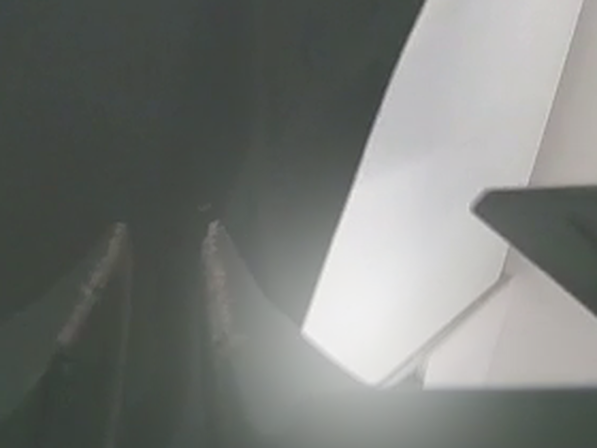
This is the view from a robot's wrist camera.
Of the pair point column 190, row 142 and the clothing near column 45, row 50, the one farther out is point column 190, row 142.
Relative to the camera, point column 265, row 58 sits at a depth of 356 mm.
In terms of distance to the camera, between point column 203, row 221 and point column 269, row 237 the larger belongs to point column 269, row 237.
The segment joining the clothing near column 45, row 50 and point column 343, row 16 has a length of 184 mm.
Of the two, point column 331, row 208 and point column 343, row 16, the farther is point column 331, row 208.
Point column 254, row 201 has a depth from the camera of 395 mm.
